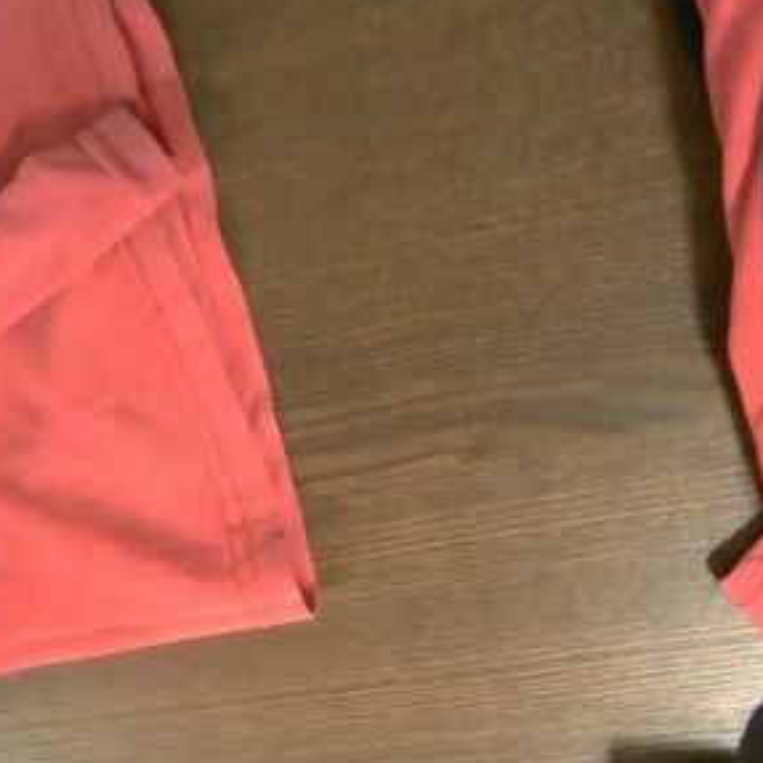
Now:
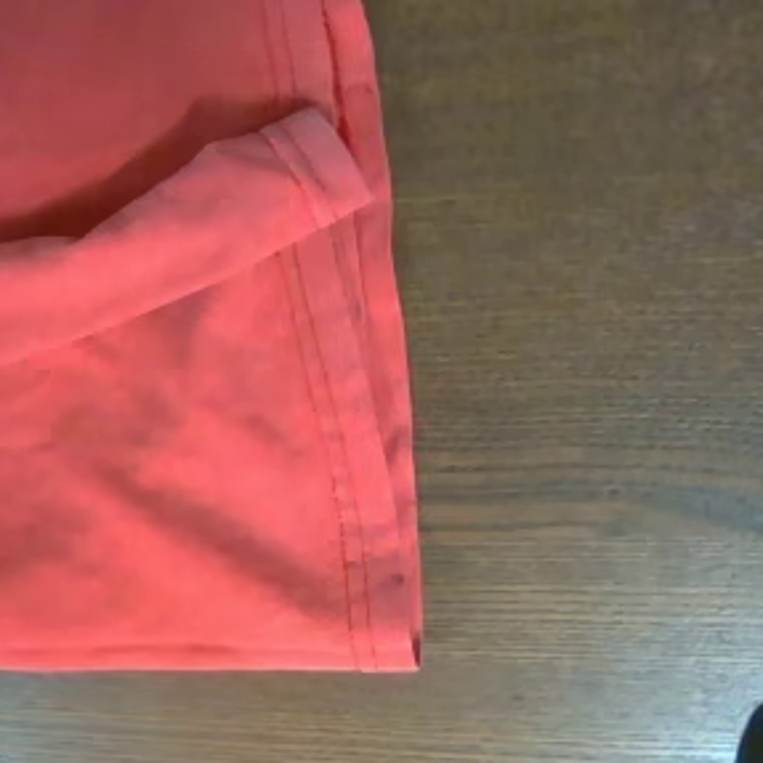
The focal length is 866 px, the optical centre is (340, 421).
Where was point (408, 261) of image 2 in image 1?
[240, 235]
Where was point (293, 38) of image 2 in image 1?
[94, 44]
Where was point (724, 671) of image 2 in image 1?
[603, 567]
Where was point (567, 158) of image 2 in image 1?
[367, 110]
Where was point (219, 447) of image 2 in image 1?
[97, 440]
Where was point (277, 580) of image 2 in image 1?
[171, 555]
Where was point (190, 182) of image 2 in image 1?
[15, 196]
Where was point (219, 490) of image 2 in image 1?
[104, 480]
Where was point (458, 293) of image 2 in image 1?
[291, 256]
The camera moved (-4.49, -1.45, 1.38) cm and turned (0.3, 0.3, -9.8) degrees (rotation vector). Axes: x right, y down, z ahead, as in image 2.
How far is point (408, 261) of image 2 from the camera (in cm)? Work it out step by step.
In image 1: (240, 235)
Lens distortion: small
Without the rotation = (240, 235) rotated by (-0.3, -0.3, 9.8) degrees = (268, 225)
Disparity in x = 268 − 408 = -140 px
Pixels from centre = 268 − 340 = -72 px
Depth = (focal length × move right − pixels from centre × move ahead) / disparity = (866 × (-4.49) − (-72) × 1.38) / (-140) = (-3888.34 − (-99.36)) / (-140) = -3788.98 / (-140) = 27.1 cm
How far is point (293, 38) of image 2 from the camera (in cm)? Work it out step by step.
In image 1: (94, 44)
Lens distortion: small
Without the rotation = (94, 44) rotated by (-0.3, -0.3, 9.8) degrees = (157, 12)
Disparity in x = 157 − 293 = -136 px
Pixels from centre = 157 − 340 = -183 px
Depth = (focal length × move right − pixels from centre × move ahead) / disparity = (866 × (-4.49) − (-183) × 1.38) / (-136) = (-3888.34 − (-252.54)) / (-136) = -3635.8 / (-136) = 26.7 cm
